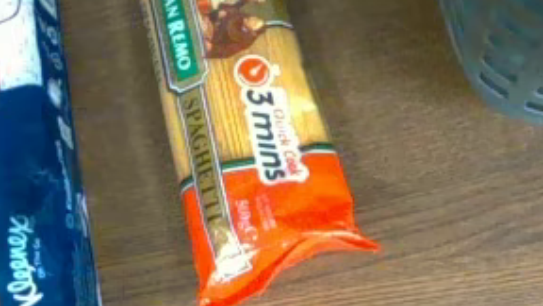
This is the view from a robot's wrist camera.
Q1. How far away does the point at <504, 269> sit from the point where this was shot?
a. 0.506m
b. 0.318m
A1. b. 0.318m

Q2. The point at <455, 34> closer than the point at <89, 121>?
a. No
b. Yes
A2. b. Yes

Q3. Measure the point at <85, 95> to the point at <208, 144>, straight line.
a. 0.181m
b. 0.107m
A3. b. 0.107m

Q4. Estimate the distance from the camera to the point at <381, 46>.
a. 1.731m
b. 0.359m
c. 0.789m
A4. b. 0.359m

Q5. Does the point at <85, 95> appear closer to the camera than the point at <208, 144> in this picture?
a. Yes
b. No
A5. b. No

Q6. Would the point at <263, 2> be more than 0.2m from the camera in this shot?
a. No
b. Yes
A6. b. Yes

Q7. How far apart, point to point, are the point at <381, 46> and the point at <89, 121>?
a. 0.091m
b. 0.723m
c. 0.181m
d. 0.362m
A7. c. 0.181m

